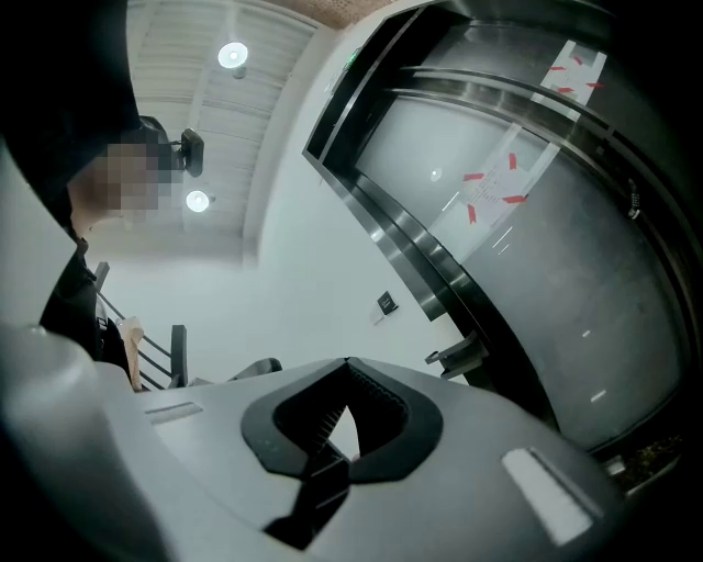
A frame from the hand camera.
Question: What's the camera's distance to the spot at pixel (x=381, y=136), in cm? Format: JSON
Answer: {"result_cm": 104.0}

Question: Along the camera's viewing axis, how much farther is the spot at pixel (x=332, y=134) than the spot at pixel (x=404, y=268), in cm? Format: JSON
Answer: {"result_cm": 49.2}

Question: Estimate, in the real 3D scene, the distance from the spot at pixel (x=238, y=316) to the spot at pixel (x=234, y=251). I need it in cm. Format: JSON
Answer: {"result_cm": 197.8}

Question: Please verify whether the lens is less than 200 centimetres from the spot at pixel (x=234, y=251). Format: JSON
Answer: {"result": false}

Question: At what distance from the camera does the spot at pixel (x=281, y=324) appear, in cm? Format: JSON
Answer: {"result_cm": 214.0}

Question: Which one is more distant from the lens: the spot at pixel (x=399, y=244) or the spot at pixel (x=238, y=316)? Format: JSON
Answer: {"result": "spot at pixel (x=238, y=316)"}

